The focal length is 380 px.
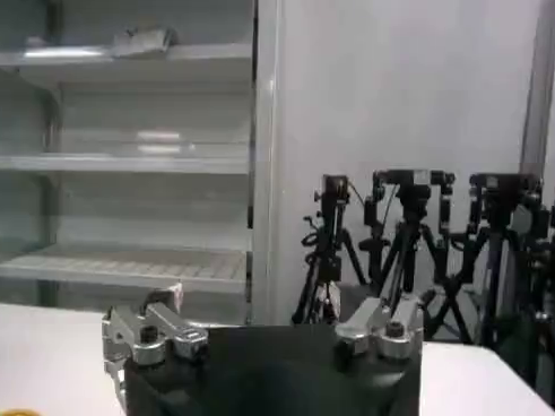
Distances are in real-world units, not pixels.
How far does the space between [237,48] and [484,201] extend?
936 millimetres

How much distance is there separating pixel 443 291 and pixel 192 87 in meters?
1.22

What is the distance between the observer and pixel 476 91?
1594 millimetres

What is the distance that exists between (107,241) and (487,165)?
163.2 cm

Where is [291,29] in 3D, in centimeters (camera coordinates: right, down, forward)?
(5.4, -74.3, 158.2)

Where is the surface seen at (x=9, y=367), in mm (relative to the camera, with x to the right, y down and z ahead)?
(-373, 223, 487)

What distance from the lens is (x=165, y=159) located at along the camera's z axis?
3.704 feet

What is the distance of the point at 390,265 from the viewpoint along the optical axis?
1257 mm

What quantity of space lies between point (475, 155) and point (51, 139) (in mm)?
1786

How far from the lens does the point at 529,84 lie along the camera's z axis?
158.8cm

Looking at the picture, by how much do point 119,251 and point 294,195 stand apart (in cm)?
75.4

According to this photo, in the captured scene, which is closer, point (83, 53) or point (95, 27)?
point (83, 53)

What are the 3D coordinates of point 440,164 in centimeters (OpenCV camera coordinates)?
(68.3, -18.2, 162.9)

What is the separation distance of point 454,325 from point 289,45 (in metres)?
1.28

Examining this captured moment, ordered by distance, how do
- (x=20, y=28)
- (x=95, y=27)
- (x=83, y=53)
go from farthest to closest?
(x=95, y=27), (x=20, y=28), (x=83, y=53)

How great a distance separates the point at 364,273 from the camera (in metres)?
1.38

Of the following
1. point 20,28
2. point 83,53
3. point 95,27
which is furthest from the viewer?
point 95,27

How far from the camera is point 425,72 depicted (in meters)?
1.59

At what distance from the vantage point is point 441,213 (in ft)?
4.40

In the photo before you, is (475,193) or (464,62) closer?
(475,193)

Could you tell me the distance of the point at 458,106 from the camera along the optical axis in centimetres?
160.3

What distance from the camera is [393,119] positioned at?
1.61 meters
